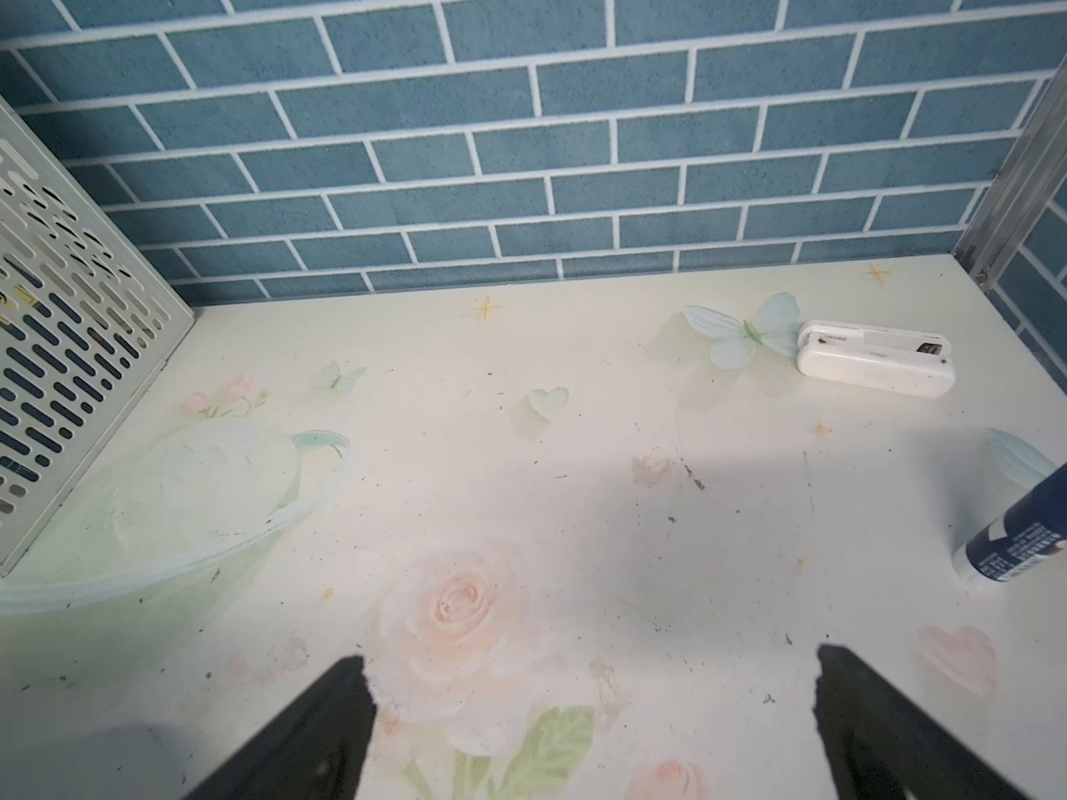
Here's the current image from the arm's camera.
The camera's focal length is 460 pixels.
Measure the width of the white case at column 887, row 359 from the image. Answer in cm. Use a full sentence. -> The width of the white case at column 887, row 359 is 4.6 cm.
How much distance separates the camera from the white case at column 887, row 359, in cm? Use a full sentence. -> From the viewpoint of this photo, the white case at column 887, row 359 is 34.2 cm away.
